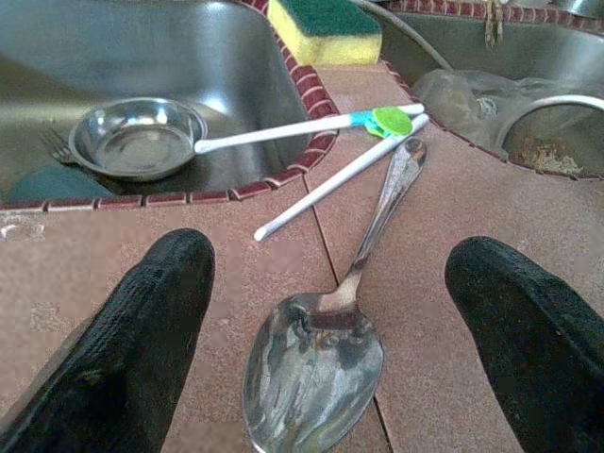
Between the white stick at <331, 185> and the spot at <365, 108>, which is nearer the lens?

The white stick at <331, 185>

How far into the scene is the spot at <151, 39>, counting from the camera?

40.9 centimeters

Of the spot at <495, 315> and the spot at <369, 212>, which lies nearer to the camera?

The spot at <495, 315>

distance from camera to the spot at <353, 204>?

18.7 centimeters

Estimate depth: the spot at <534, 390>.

6.9 centimeters

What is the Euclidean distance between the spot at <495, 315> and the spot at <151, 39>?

44.4 centimeters

